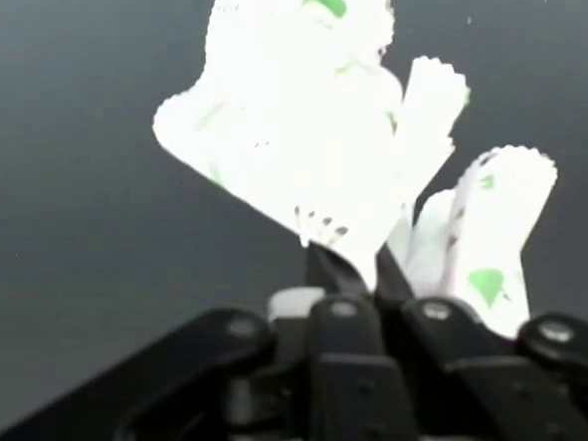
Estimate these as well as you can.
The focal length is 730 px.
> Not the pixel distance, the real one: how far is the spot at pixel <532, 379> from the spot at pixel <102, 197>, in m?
It's about 0.473m.
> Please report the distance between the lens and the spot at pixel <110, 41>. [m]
Estimated at 0.504m.
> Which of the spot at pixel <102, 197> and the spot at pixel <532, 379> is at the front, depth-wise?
The spot at pixel <532, 379> is the nearer one.
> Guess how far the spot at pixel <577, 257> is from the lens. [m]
Somewhere near 0.520m.
